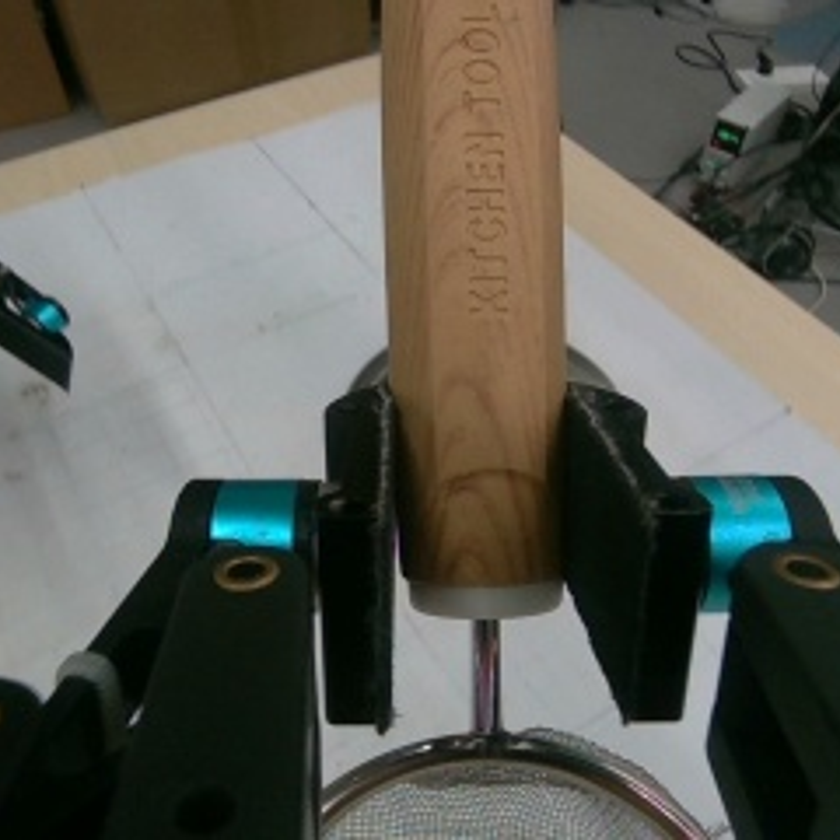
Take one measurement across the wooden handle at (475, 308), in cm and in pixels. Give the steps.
Actual size: about 2.3 cm
Endpoints: (391, 311), (562, 306)
Size in pixels = sqrt((562 - 391)^2 + (311 - 306)^2) = 171 px
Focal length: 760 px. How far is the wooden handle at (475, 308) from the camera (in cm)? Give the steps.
Depth = focal length * actual size / size in pixels = 760 * 2.3 / 171 = 10.2 cm
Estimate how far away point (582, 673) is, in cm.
30.9
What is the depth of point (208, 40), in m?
1.808
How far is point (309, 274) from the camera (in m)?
0.469
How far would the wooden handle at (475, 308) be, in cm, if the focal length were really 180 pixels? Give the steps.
Depth = focal length * actual size / size in pixels = 180 * 2.3 / 171 = 2.4 cm
